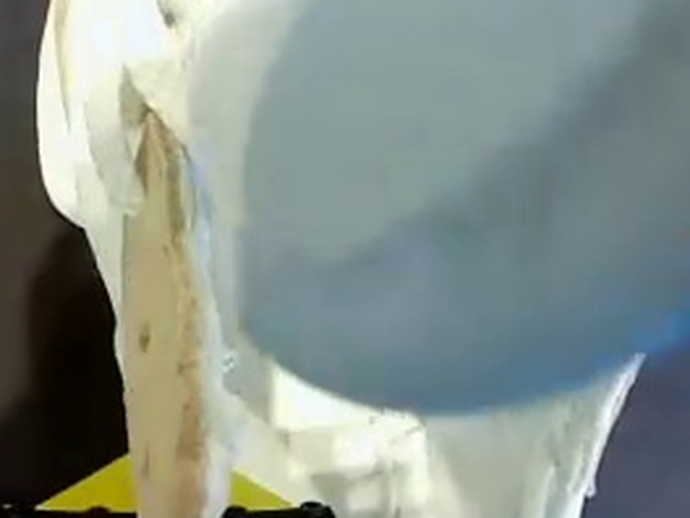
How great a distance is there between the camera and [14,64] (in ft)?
0.520

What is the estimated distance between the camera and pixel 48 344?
0.148 m

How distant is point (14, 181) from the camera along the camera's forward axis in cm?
15.2

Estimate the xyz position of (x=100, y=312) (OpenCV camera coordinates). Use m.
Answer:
(-0.073, 0.017, 0.155)

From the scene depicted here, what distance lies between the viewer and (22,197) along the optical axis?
152 millimetres

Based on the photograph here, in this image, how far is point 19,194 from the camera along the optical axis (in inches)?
5.99

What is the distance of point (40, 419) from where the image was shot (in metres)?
0.143

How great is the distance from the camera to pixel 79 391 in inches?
5.86

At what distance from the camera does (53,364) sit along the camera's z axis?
0.147 meters

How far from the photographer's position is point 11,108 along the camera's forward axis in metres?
0.156
